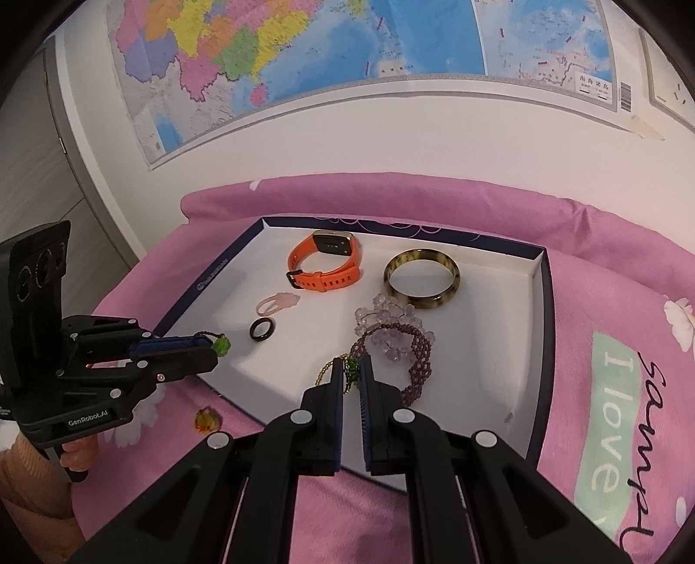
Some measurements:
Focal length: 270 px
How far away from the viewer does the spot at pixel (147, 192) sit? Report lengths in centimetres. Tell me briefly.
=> The spot at pixel (147, 192) sits about 62.2cm away.
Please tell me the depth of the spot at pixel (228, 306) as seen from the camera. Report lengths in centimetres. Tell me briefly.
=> Depth: 24.3cm.
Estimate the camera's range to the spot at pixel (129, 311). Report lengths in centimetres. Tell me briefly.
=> It's 29.2cm away.
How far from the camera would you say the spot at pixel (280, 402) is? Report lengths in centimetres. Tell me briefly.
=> Maybe 16.5cm.
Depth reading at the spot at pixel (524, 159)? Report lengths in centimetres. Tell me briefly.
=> Estimated at 19.0cm.
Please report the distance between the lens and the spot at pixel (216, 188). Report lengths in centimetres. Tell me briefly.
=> Roughly 43.2cm from the viewpoint.
